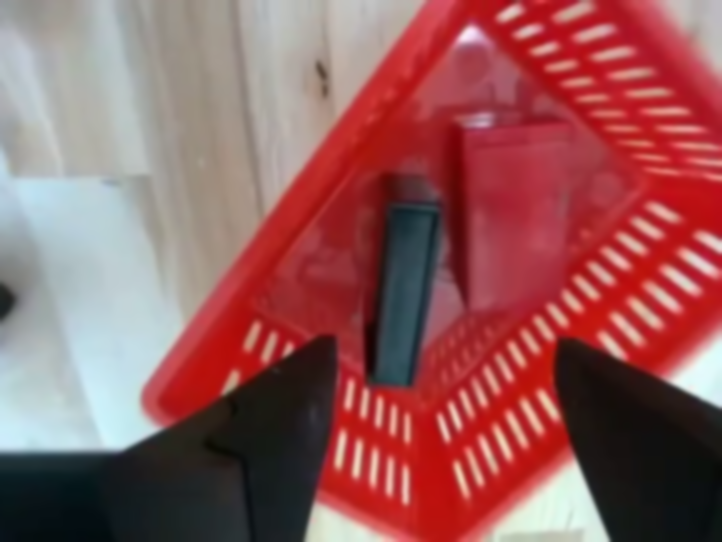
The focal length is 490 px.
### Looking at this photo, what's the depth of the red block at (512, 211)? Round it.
roughly 15 cm

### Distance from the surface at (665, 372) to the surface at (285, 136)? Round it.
roughly 13 cm

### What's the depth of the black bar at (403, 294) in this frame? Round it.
roughly 14 cm

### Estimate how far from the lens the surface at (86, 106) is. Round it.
roughly 16 cm

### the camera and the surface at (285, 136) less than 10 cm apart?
no

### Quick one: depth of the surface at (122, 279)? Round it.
roughly 18 cm

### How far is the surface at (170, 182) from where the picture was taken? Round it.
roughly 17 cm

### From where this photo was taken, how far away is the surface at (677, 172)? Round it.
roughly 14 cm

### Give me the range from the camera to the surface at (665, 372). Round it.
roughly 13 cm

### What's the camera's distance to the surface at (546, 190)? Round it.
roughly 15 cm

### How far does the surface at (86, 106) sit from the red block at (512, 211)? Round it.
roughly 14 cm

